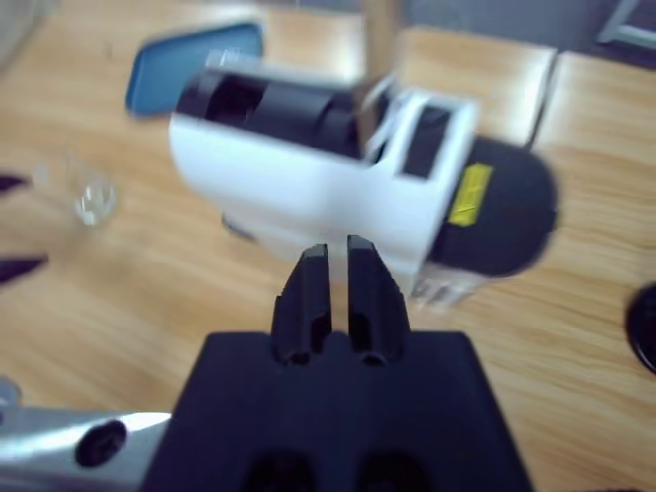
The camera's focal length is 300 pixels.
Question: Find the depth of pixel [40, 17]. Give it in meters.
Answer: 0.701 meters

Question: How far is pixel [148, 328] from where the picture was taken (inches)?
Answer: 15.8 inches

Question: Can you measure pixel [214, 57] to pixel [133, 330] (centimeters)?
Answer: 46.0 centimeters

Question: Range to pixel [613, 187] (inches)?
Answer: 14.4 inches

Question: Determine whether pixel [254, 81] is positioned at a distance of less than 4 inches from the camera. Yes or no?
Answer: no

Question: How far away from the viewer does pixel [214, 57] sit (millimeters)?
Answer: 519 millimeters

